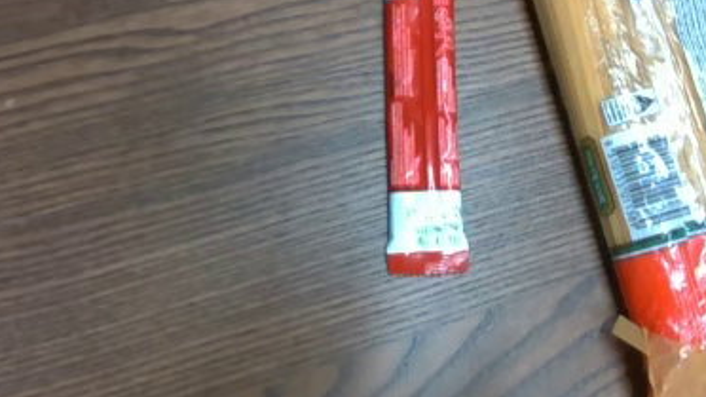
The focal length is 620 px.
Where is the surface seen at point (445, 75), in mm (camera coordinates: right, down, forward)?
(39, -51, 257)

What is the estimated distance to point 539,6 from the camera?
0.259 meters

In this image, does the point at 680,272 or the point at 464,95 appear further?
the point at 464,95

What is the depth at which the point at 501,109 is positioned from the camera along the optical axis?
264mm

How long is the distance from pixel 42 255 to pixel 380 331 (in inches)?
5.21

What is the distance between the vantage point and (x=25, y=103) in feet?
0.867

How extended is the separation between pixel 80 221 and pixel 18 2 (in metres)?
0.092

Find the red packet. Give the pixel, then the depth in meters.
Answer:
(420, 92), 0.256 meters

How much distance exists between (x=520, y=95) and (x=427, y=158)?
53mm

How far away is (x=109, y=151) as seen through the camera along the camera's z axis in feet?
0.857

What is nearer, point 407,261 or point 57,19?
point 407,261

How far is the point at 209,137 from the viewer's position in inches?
10.31

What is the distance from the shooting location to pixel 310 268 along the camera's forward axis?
0.831ft

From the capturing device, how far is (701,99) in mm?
231

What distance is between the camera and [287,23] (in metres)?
0.270

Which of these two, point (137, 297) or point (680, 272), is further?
point (137, 297)

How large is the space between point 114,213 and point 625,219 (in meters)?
0.202

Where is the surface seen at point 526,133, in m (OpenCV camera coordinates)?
(0.076, -0.028, 0.262)
